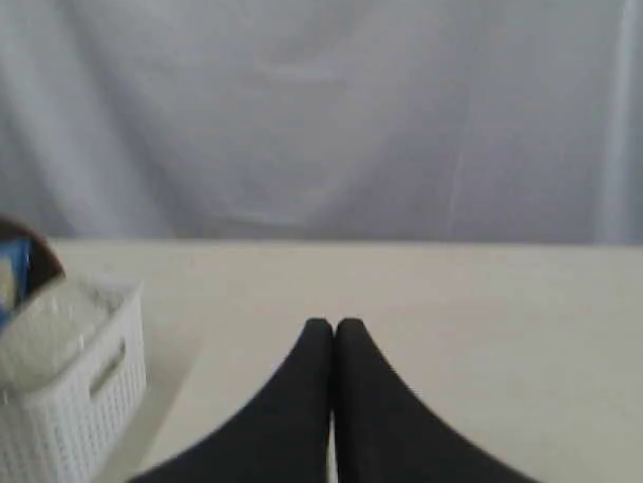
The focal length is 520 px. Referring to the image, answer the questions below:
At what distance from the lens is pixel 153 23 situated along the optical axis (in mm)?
678

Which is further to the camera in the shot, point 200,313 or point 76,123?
point 76,123

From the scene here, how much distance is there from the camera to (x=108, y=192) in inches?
30.54

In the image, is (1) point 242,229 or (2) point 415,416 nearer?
(2) point 415,416

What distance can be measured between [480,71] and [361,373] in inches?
27.59

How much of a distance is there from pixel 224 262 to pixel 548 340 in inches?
14.43

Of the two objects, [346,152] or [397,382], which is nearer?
[397,382]

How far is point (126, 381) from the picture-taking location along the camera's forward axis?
40.6 centimetres

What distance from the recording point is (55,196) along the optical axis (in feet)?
2.440

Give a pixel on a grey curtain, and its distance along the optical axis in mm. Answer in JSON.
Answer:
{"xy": [321, 110], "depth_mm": 731}

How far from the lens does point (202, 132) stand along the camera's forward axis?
2.433 ft

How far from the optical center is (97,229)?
77.5 centimetres

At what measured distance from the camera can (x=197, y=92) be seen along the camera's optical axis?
0.718 m

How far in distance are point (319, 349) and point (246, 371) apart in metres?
0.372

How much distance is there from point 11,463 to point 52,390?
61mm

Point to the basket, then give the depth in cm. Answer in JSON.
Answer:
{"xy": [57, 426], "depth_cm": 32.6}

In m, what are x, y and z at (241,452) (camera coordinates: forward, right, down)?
(0.065, -0.010, 0.026)

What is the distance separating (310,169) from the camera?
77.0cm

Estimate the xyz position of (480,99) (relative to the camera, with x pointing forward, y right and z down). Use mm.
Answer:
(725, 223, -198)
